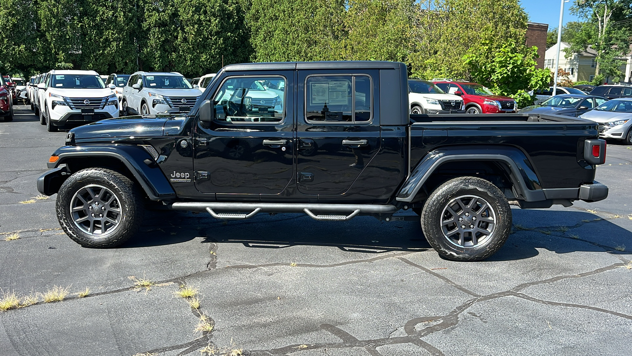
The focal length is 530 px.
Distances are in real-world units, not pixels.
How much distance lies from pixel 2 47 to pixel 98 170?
38667 mm

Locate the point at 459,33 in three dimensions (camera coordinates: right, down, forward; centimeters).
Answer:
(718, -722, 2670)

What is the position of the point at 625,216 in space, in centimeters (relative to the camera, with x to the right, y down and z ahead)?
(419, 52, 722)

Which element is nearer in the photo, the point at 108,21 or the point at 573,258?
the point at 573,258

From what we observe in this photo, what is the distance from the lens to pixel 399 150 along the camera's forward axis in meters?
5.19

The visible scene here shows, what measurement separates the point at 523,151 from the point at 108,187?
4.15 m

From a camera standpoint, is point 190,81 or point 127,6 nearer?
point 190,81

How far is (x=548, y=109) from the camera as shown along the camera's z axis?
18.4 m

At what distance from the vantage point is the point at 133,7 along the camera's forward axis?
4112 cm

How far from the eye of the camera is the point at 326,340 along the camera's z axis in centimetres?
369

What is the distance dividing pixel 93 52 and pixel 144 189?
39.4 m

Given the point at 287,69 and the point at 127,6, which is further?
the point at 127,6

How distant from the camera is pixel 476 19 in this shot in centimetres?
2630

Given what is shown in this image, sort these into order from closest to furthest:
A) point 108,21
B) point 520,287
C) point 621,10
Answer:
point 520,287
point 108,21
point 621,10

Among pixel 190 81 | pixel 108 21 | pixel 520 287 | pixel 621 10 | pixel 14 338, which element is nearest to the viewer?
pixel 14 338

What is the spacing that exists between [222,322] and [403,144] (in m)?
2.42

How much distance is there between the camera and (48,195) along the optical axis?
5773 mm

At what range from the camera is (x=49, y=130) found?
16.9 m

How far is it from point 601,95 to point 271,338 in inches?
1033

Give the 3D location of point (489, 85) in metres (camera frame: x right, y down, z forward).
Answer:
(7.21, -3.84, 22.17)

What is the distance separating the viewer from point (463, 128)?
16.8ft

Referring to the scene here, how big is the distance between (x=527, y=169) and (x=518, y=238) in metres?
1.33

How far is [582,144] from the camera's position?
5133 millimetres
